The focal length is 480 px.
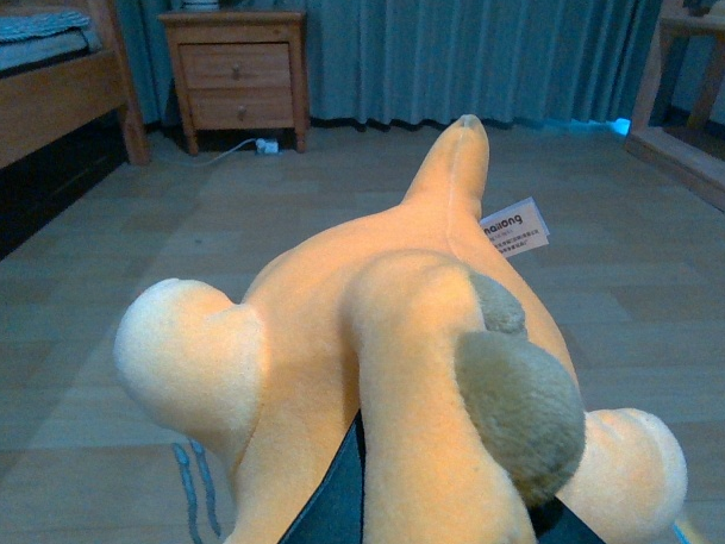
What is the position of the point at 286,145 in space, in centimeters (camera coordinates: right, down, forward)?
(-29.8, -49.4, 185.8)

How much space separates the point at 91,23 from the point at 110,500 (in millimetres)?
1539

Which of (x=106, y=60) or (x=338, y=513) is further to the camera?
(x=106, y=60)

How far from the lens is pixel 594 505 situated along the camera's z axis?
0.421 feet

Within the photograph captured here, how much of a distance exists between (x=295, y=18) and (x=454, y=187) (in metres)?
1.697

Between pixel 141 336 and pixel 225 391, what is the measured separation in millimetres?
34

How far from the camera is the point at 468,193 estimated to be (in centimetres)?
20.9

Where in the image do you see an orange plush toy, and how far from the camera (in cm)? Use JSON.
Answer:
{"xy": [393, 339], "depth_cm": 7.7}

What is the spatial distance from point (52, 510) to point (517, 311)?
798 millimetres

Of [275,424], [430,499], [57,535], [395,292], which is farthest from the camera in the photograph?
[57,535]

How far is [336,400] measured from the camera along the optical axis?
114mm

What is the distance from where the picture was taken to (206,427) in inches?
5.22

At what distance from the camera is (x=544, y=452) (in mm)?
60

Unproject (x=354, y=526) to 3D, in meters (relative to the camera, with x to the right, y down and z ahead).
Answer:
(-0.001, 0.034, 0.062)

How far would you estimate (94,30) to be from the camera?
1.561 m

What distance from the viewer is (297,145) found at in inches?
71.26

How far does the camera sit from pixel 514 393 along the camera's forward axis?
0.208 feet

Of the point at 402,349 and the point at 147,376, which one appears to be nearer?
the point at 402,349
